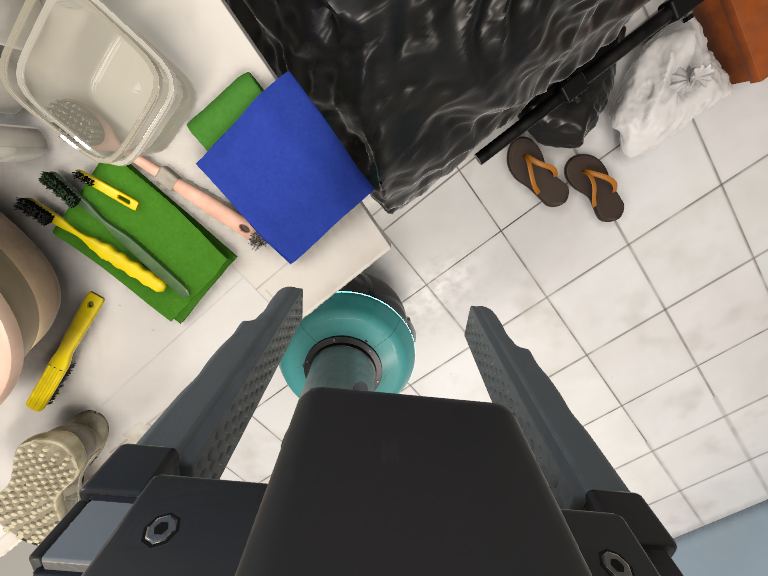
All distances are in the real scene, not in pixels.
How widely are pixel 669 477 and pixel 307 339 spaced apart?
1.750 metres

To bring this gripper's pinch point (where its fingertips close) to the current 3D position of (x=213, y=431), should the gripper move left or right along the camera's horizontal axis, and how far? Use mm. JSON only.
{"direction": "left", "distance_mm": 41}

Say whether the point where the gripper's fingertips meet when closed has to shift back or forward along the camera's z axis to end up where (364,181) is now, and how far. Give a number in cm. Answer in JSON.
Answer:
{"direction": "forward", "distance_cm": 20.3}

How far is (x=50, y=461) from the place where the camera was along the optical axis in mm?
430

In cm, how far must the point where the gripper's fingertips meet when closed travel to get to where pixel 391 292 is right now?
83.4

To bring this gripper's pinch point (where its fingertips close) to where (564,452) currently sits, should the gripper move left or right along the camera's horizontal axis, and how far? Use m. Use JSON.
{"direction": "right", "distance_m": 0.044}

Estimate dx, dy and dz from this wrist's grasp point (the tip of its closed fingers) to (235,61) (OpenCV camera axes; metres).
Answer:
(-0.147, -0.234, 0.167)

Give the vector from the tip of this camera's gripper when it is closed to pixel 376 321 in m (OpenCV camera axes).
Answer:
(-0.019, 0.067, 0.638)

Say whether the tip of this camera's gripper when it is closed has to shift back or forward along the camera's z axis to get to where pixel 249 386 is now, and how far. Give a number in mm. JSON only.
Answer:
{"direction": "back", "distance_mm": 67}

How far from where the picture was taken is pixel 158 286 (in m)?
0.403

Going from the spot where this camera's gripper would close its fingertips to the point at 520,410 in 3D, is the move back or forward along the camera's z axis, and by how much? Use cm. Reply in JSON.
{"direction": "back", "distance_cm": 6.6}

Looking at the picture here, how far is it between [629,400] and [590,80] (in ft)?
3.892

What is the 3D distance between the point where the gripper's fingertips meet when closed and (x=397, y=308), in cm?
81.2

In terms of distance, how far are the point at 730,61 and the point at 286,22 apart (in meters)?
1.160

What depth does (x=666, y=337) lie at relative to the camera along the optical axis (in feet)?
4.103

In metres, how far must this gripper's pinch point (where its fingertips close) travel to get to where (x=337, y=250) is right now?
0.248

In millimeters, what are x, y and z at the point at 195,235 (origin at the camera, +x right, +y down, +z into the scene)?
(-212, -59, 384)

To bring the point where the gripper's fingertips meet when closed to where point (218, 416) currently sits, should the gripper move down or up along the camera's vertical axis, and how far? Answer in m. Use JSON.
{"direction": "down", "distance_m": 0.020}

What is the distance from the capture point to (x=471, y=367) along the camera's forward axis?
130.9 cm

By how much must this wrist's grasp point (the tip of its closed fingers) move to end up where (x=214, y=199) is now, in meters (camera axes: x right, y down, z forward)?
(-0.188, -0.109, 0.208)
